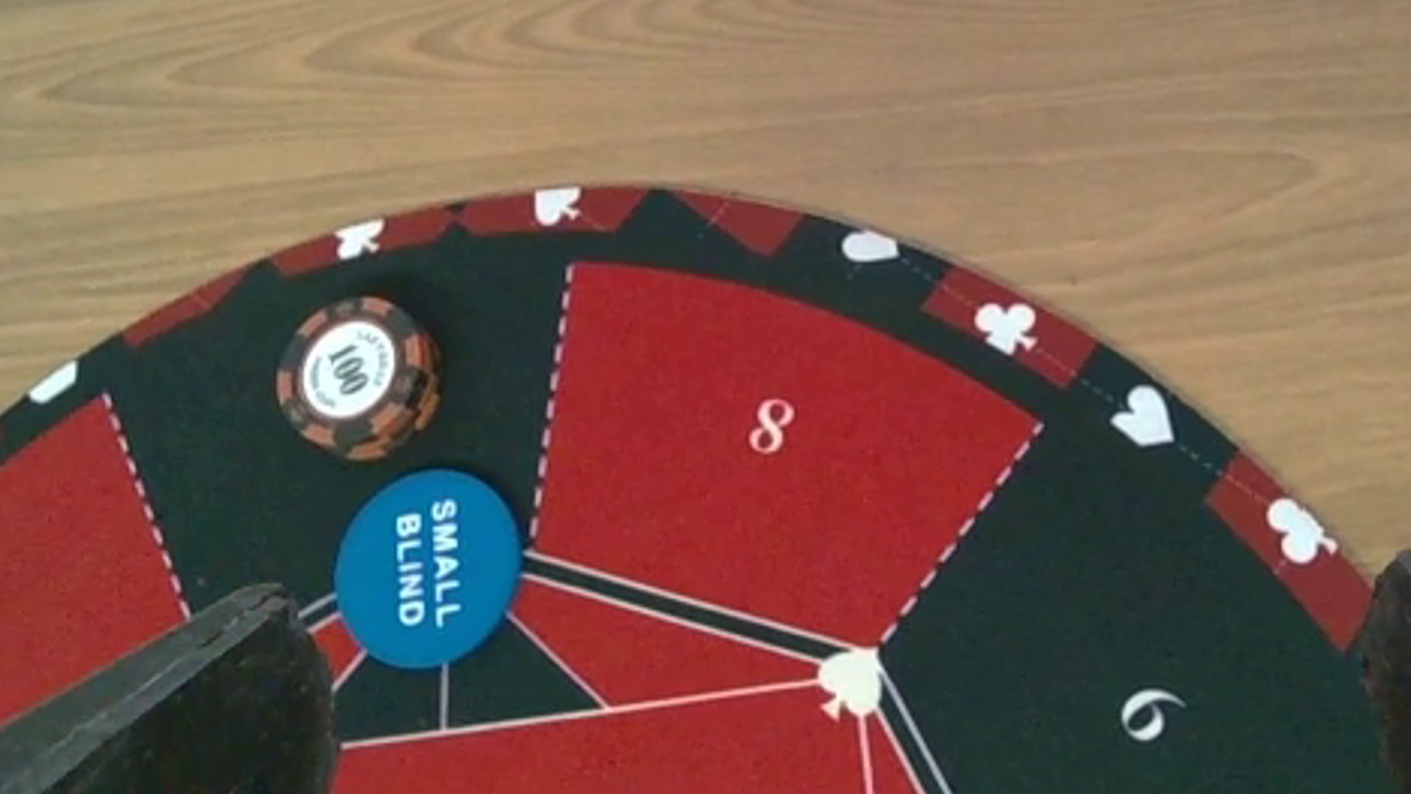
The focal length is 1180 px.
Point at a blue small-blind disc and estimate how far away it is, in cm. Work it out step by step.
Pixel: (431, 551)
Edge pixels: (358, 640), (498, 500)
Size in pixels = √((498 − 358)² + (640 − 500)²) = 198 px
Physical size ≈ 4.8 cm
Distance from the camera = focal length × physical size / size in pixels = 1180 × 4.8 / 198 = 28.6 cm
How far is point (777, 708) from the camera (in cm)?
27.3
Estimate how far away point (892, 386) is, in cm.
29.9
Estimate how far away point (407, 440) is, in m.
0.31
